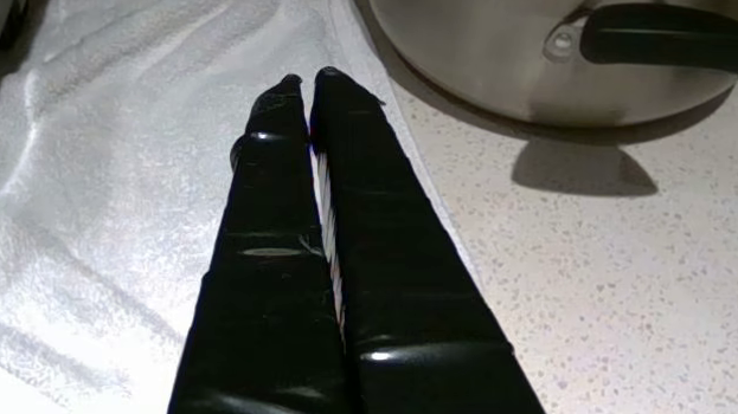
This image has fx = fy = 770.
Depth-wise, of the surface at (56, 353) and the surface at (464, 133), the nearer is the surface at (56, 353).
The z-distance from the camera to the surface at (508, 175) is 43.4 cm.
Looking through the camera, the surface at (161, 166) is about 40.4 cm away.
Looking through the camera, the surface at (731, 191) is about 44.5 cm away.
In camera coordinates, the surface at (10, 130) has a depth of 39.8 cm.
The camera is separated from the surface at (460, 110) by 46.4 cm.
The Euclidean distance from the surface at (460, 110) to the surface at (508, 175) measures 5.4 cm.
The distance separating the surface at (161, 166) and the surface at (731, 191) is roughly 31.0 cm.
